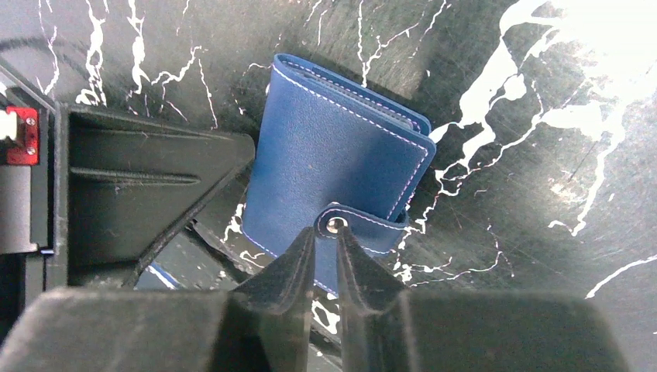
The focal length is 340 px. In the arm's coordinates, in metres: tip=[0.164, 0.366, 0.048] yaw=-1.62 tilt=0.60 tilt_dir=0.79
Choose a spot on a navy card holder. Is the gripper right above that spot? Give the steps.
Navy card holder: pixel (345, 154)
Spot straight below the gripper: (320, 219)
Offset right in the image ≈ 0.010 m
Offset up in the image ≈ 0.033 m
Image right, in the arm's axes = (cos(yaw), sin(yaw)) = (cos(-1.62), sin(-1.62)) = (-0.049, -0.999)
Image up, in the arm's axes = (-sin(yaw), cos(yaw)) = (0.999, -0.049)
Move = offset right × image right + offset up × image up = 0.010 × (-0.049, -0.999) + 0.033 × (0.999, -0.049) = (0.032, -0.012) m
New position = tip + move = (0.164, 0.366) + (0.032, -0.012) = (0.196, 0.354) m
Length of the move = √(0.032² + (-0.012)²) = 0.034 m
Lined up (within 0.02 m)? 0.034 ≥ 0.02, so no
